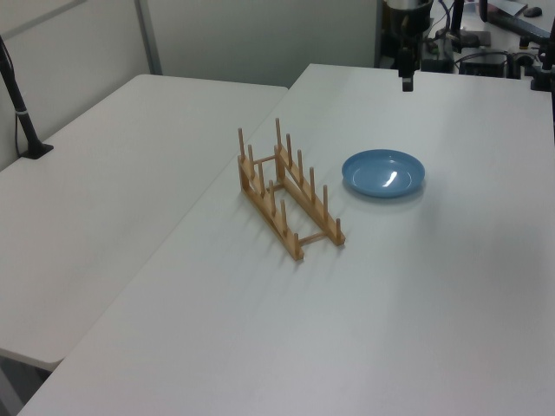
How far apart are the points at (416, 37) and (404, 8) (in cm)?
9.7
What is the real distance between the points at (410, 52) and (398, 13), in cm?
7.9
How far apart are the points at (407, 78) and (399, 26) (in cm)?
10.5
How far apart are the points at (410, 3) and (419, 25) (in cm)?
5.3
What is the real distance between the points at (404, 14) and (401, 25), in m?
0.02
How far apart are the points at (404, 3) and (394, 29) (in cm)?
6.8
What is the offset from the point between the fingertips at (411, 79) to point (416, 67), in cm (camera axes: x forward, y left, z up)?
2.4, -1.8, 3.3
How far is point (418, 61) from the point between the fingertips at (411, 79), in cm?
4.9
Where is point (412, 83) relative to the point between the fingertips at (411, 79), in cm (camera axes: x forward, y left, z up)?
-4.8, 1.0, -2.1
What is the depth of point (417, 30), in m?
1.03
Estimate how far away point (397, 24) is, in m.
1.04
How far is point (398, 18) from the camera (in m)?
1.03
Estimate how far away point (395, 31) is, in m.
1.05
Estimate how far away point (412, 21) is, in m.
1.02
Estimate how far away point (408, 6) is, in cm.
99.7
